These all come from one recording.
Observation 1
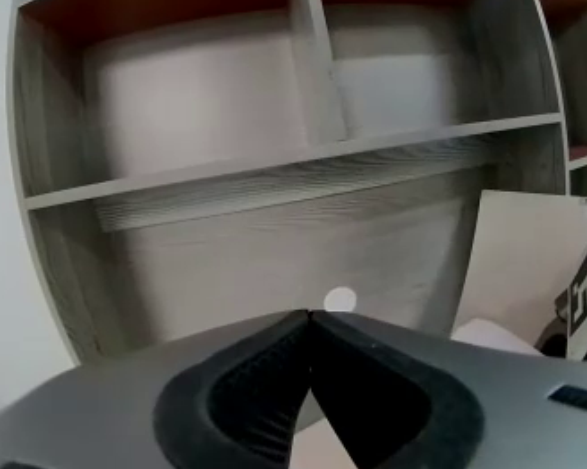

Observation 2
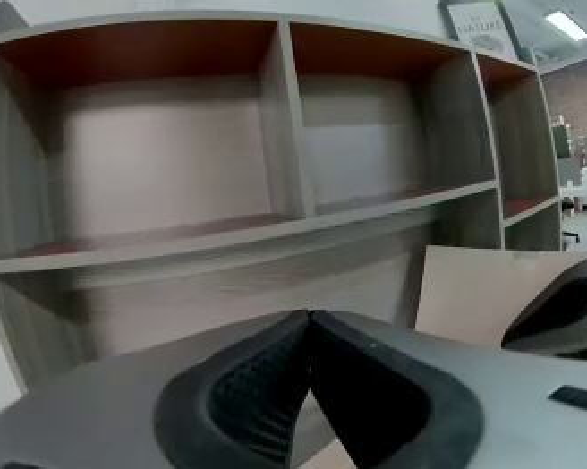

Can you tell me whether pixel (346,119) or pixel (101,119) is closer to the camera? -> pixel (101,119)
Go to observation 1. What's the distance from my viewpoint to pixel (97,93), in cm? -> roughly 30.4 centimetres
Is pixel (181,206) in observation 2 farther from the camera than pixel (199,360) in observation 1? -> yes
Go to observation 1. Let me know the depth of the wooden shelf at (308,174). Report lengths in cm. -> roughly 35.6 centimetres
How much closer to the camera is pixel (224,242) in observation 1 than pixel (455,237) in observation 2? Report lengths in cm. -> 9.6 centimetres
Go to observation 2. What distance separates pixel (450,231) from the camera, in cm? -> roughly 47.5 centimetres
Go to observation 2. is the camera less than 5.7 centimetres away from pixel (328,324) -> no
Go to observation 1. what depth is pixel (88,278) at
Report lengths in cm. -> roughly 29.7 centimetres
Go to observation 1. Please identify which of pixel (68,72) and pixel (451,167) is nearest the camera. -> pixel (68,72)
